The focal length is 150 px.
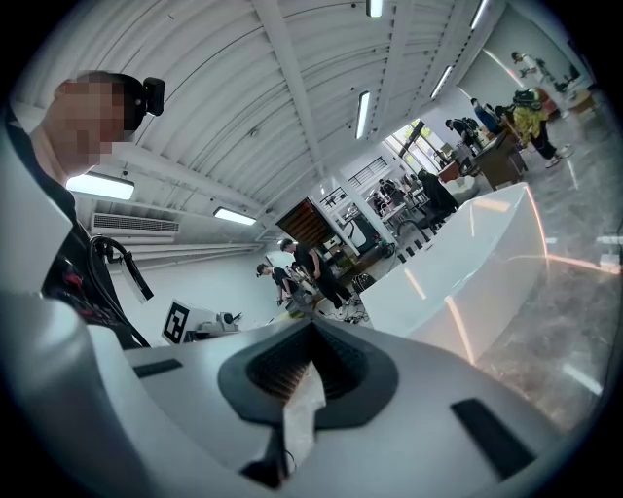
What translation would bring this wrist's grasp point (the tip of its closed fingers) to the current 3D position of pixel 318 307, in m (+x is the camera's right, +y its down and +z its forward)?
(0.195, 1.398, 3.287)

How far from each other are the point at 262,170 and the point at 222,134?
105.2 centimetres

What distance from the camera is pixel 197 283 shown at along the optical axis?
2.365 metres

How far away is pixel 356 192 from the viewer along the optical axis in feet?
11.974

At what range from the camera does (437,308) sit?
492 mm

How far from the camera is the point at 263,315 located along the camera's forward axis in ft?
10.701

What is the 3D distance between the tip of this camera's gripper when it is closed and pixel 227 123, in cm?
206.9

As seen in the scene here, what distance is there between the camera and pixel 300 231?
5.034 meters

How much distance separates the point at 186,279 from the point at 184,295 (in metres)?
0.328

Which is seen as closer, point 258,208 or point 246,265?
point 258,208

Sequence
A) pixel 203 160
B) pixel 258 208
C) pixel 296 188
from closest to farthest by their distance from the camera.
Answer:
pixel 203 160, pixel 258 208, pixel 296 188

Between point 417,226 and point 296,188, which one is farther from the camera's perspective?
point 296,188

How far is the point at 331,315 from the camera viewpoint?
2.563 meters

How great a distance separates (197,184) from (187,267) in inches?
69.98

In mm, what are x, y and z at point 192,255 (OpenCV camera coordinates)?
(-2377, 148, 2471)

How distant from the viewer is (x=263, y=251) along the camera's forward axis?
16.154 ft

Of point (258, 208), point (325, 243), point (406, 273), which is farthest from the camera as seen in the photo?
point (325, 243)

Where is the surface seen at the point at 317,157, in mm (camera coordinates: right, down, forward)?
(143, -1905, 2781)

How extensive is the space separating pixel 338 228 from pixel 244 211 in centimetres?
247.3

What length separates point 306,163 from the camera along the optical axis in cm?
299.2

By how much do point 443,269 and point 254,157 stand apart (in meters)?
2.715

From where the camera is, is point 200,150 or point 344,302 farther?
point 344,302

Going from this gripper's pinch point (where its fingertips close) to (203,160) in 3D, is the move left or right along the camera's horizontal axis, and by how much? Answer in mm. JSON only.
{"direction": "left", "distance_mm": 1327}

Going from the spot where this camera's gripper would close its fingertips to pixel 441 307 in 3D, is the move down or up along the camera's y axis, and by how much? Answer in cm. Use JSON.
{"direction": "down", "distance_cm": 20.3}

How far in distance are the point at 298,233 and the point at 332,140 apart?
10.181ft

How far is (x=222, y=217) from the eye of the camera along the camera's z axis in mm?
2145

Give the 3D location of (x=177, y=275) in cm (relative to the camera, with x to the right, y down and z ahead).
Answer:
(-239.9, 50.1, 208.3)
